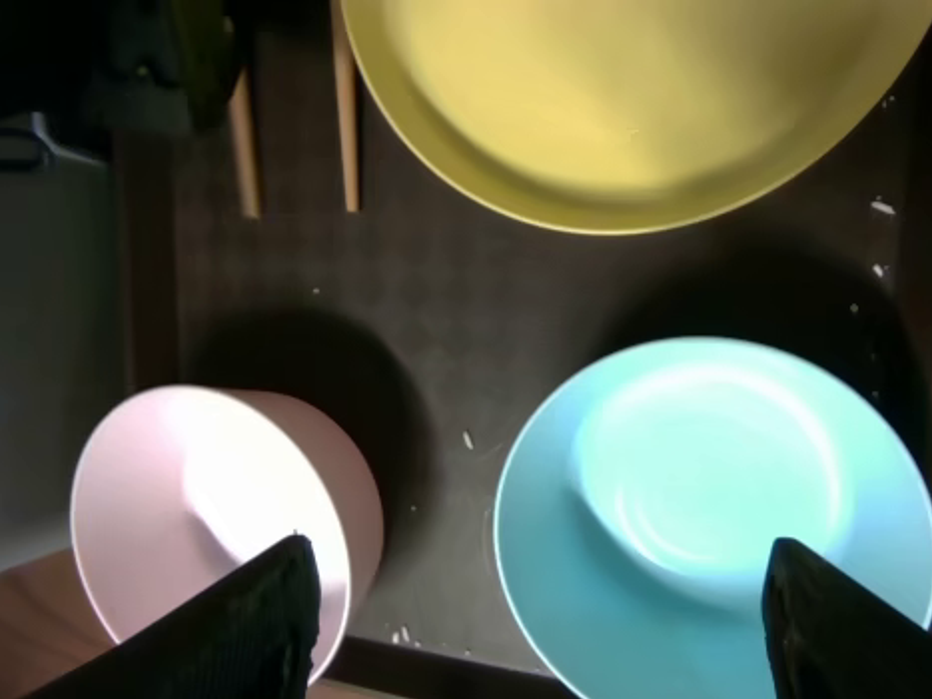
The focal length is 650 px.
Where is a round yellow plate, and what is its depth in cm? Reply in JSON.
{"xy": [611, 116], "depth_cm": 21.3}
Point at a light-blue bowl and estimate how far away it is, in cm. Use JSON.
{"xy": [701, 450], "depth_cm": 21.8}
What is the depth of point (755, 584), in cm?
21.9
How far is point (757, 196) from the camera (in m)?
0.190
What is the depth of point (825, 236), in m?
0.201
